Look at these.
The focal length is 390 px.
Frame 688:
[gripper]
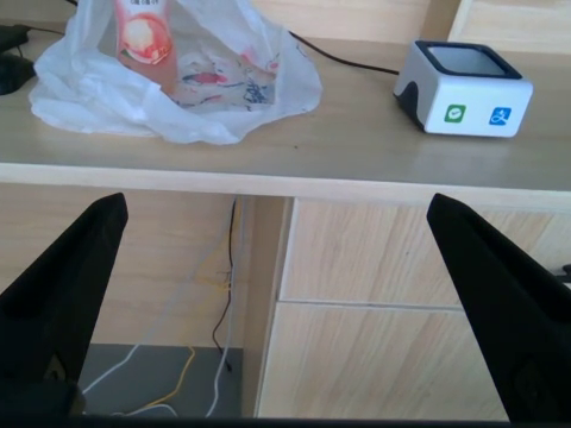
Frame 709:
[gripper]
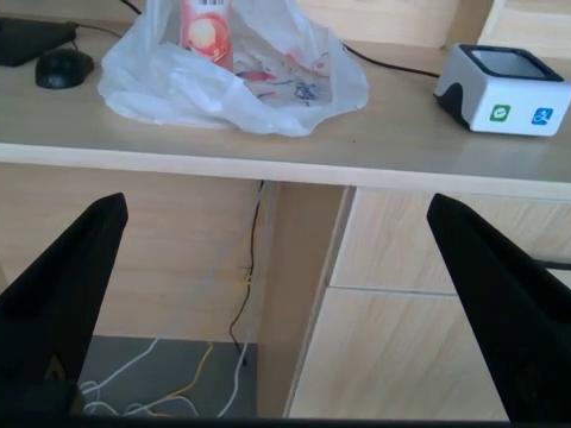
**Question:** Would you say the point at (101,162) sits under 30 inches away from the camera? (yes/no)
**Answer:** Yes.

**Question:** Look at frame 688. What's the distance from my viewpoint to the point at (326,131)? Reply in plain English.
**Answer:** Close to 15.9 inches.

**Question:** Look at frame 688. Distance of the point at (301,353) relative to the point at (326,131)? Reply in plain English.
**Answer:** Straight line: 10.3 inches.

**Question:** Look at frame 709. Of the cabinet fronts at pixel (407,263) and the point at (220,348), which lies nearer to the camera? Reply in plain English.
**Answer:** The cabinet fronts at pixel (407,263), it seems.

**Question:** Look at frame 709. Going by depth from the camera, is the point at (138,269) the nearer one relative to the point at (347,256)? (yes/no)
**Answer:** No.

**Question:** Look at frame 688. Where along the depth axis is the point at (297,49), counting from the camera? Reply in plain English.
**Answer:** Around 19.0 inches.

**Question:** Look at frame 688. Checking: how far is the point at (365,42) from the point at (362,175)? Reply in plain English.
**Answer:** I'd say 19.4 inches.

